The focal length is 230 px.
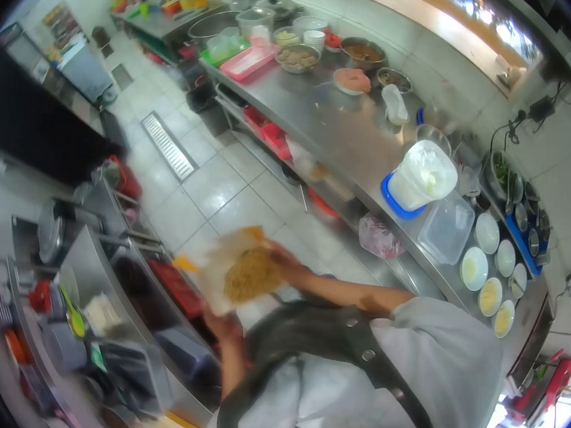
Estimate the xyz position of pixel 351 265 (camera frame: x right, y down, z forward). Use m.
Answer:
(0.438, 0.341, 1.418)

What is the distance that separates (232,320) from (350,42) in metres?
1.186

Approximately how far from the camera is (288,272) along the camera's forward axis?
1.649 feet

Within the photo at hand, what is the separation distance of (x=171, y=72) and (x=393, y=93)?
6.266 ft

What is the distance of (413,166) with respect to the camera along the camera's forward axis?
522 mm

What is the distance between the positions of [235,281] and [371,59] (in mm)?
1071

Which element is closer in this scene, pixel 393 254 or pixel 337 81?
pixel 337 81

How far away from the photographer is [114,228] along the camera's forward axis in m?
1.070

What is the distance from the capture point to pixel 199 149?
1815 mm

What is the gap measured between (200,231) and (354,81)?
1.503 metres

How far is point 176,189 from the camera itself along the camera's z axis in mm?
1752

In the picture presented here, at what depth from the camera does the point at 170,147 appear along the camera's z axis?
189.4 centimetres

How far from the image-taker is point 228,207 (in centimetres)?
170.5

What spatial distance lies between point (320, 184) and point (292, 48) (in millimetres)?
702

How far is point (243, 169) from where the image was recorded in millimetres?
1735

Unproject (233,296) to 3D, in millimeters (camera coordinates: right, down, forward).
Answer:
(-135, 212, 540)

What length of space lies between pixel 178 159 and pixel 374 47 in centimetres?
176.6

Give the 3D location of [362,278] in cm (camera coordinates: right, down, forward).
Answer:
(49.2, 41.3, 133.9)

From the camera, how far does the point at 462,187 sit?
0.639 metres
